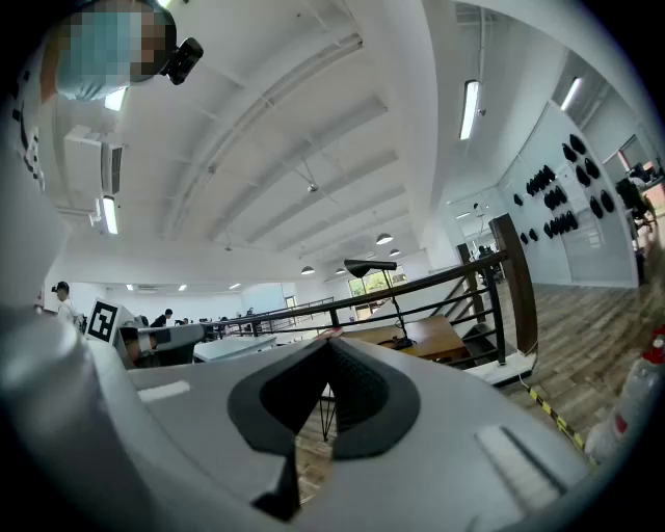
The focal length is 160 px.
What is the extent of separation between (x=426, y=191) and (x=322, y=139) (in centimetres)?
221.6

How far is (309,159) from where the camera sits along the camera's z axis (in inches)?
123.92

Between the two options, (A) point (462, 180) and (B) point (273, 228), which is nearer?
(A) point (462, 180)

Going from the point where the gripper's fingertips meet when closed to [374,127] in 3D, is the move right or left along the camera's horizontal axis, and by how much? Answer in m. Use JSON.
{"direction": "right", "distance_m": 0.913}

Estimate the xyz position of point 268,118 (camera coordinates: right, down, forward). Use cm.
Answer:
(-102.5, -236.2, 198.2)

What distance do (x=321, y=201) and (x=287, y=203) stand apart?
1.066m

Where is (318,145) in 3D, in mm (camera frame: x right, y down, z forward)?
(-235, -2256, 2677)

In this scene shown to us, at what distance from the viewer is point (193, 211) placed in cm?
340.0

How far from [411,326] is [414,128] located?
2383 millimetres

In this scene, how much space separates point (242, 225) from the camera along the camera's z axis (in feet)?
16.240

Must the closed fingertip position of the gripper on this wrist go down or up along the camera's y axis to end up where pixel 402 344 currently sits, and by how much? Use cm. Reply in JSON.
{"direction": "down", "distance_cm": 42.8}

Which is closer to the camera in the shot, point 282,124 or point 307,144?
point 282,124

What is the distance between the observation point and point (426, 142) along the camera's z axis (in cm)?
149.3

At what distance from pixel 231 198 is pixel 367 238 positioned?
5.753m

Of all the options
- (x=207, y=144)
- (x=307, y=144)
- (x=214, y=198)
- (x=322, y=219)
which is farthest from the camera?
(x=322, y=219)

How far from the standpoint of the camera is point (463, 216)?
3387 millimetres

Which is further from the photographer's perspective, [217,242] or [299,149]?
[217,242]

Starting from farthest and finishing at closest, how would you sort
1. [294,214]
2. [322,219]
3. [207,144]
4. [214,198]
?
[322,219] > [294,214] > [214,198] > [207,144]

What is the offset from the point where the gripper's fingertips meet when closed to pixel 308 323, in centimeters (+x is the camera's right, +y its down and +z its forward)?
(-101.4, 277.9, 674.9)

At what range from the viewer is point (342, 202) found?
511.7 centimetres

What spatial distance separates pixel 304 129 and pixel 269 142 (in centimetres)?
70.7

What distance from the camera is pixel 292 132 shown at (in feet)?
7.811

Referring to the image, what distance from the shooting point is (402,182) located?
15.129 feet

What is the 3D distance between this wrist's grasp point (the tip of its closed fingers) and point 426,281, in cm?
143.6

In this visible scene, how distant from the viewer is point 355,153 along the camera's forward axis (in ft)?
10.693

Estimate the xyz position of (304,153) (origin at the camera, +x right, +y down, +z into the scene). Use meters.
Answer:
(-0.521, -2.209, 2.833)

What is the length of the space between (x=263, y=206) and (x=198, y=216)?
6.383ft
